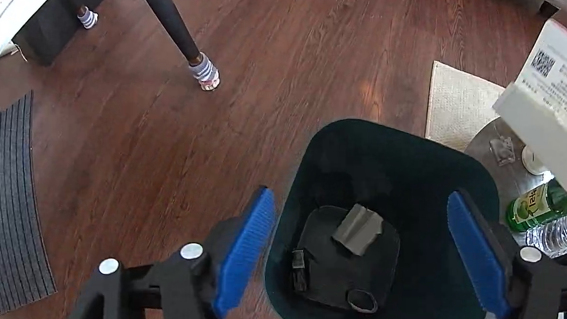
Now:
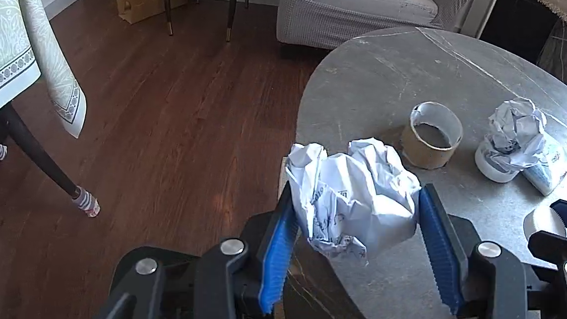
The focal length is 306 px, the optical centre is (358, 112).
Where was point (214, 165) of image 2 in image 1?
[363, 54]
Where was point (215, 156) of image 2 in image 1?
[364, 44]
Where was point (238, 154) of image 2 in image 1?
[389, 47]
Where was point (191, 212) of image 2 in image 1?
[335, 97]
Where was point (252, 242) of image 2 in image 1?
on the gripper
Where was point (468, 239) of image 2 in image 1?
on the gripper
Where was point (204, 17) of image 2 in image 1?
out of view
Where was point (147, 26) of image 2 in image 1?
out of view
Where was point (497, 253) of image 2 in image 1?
on the gripper
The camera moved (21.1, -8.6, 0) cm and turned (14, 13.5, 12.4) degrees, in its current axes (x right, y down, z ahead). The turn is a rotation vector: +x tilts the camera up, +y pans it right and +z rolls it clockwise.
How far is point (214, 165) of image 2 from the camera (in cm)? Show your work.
In image 1: (363, 54)
Lens distortion: too large to triangulate
Estimated depth ~ 75.2 cm
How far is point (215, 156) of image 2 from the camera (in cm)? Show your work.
In image 1: (364, 44)
Lens distortion: too large to triangulate
Estimated depth ~ 77.8 cm
